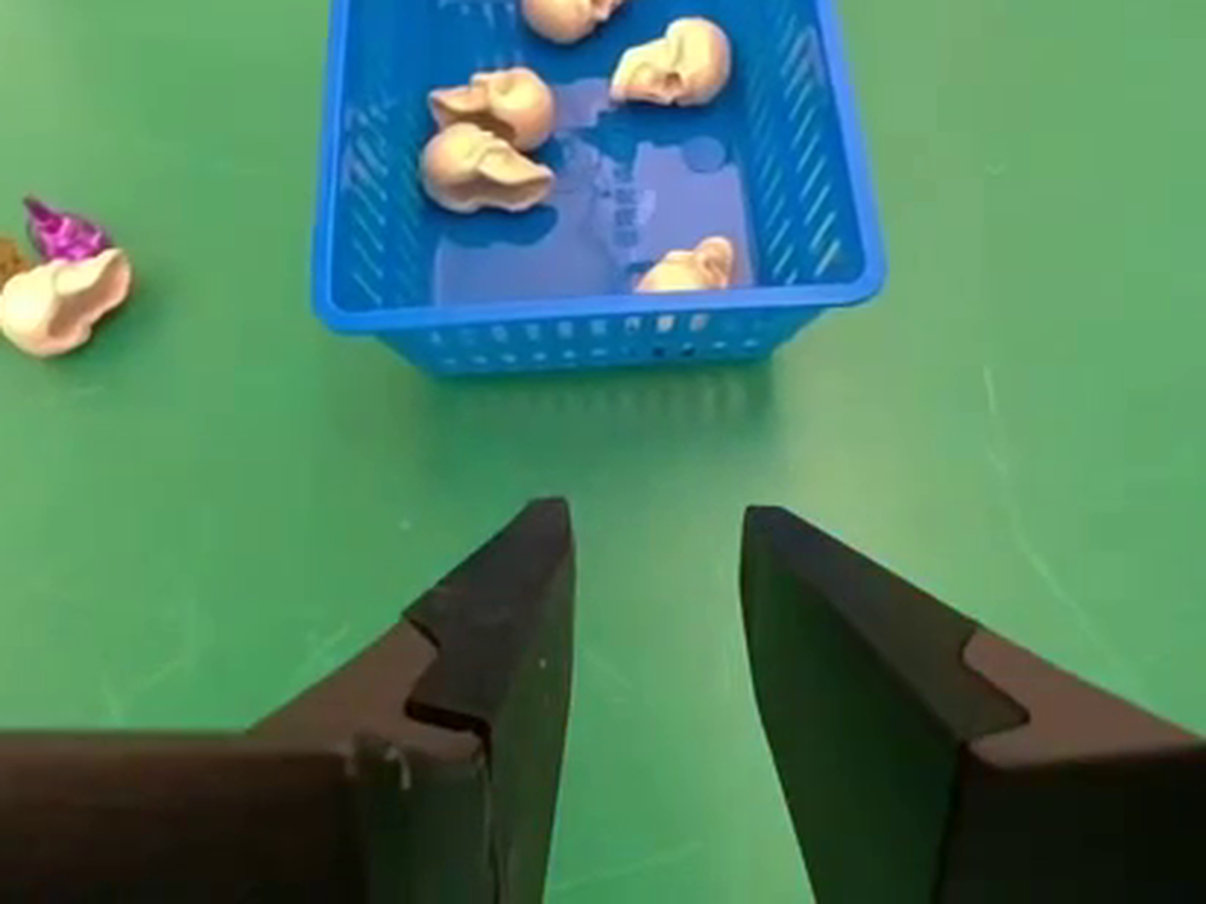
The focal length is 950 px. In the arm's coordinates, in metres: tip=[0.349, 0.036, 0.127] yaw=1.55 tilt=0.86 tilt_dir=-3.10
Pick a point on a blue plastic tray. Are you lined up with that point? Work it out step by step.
Blue plastic tray: pixel (592, 130)
Where the gripper would land if lowered vertically: (650, 713)
Gap right in the image ≈ -0.010 m
Gap up in the image ≈ 0.156 m
Image right, in the arm's axes = (cos(yaw), sin(yaw)) = (cos(1.55), sin(1.55)) = (0.021, 1.000)
Image up, in the arm's axes = (-sin(yaw), cos(yaw)) = (-1.000, 0.021)
Move = gap right × image right + gap up × image up = -0.010 × (0.021, 1.000) + 0.156 × (-1.000, 0.021) = (-0.156, -0.007) m
Target = tip + move = (0.349, 0.036) + (-0.156, -0.007) = (0.193, 0.029) m
Distance to move = √((-0.156)² + (-0.007)²) = 0.156 m
Lined up (within 0.02 m)? 0.156 ≥ 0.02, so no
